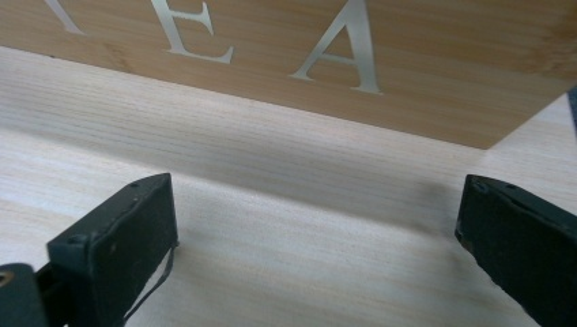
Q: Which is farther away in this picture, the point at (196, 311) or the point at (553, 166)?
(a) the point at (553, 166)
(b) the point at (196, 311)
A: a
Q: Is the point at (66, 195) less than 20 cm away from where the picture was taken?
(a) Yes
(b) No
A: a
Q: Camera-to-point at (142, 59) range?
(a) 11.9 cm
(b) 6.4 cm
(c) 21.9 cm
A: a
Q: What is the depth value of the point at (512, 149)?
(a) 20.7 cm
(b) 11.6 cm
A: b
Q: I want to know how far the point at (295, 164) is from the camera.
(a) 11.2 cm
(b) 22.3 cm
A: a
